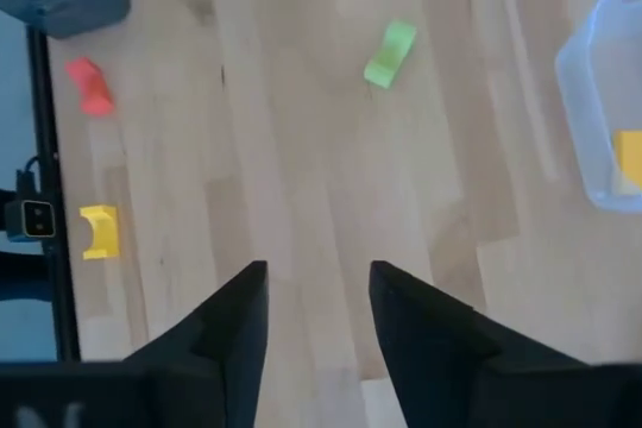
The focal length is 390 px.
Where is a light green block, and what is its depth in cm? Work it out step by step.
Pixel: (382, 67)
Opposite edges: (374, 84), (406, 24)
Size in the image = sqrt((406 - 374)^2 + (84 - 24)^2) = 68 px
True size: about 7.4 cm
Depth = focal length * true size / size in the image = 390 * 7.4 / 68 = 42.4 cm
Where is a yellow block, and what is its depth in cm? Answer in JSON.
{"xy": [636, 143], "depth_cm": 36.8}
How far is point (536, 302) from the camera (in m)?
0.390
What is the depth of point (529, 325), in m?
0.390
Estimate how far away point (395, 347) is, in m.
0.089
